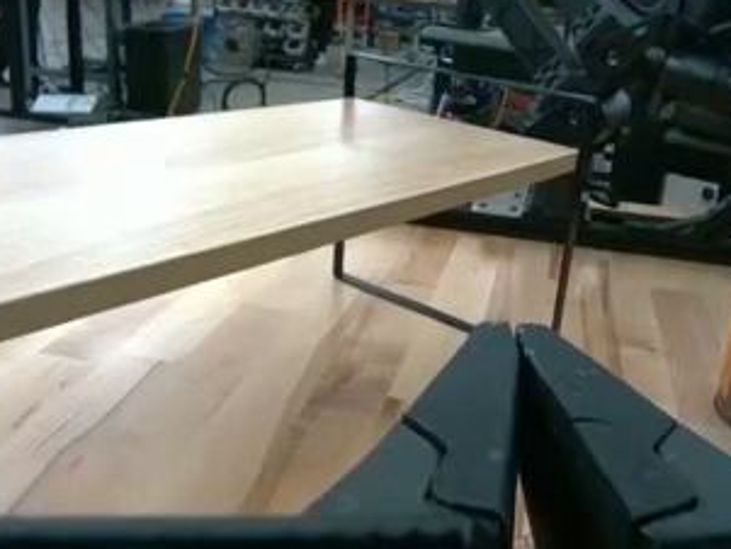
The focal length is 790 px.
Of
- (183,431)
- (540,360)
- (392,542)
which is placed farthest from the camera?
(183,431)

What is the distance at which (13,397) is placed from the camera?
1.498 feet

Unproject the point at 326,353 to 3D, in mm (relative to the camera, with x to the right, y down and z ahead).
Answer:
(-24, 50, 519)

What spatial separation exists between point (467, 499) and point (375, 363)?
1.482ft

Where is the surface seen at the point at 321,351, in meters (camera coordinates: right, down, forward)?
(-0.027, 0.049, 0.522)

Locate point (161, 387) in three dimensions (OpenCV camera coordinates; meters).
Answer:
(-0.116, 0.064, 0.474)

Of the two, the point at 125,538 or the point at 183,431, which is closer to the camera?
the point at 125,538

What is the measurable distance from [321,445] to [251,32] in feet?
10.913

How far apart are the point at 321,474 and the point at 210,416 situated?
0.257 ft

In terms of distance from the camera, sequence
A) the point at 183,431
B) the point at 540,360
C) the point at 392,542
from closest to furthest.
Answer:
the point at 392,542 < the point at 540,360 < the point at 183,431

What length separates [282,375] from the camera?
1.610 feet

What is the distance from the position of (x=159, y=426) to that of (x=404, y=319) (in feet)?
0.638

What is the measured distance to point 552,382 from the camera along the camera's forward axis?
85mm

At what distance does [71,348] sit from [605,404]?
479 mm

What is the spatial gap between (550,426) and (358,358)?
43.7 centimetres

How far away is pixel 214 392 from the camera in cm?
47.1

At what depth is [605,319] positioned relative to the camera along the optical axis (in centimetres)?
58.0

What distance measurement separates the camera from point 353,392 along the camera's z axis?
47.7 centimetres

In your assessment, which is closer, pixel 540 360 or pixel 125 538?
pixel 125 538

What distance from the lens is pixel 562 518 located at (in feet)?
0.260

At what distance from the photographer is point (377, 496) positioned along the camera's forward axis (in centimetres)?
6.2

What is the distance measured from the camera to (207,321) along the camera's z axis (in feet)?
1.802

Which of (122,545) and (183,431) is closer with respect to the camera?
(122,545)
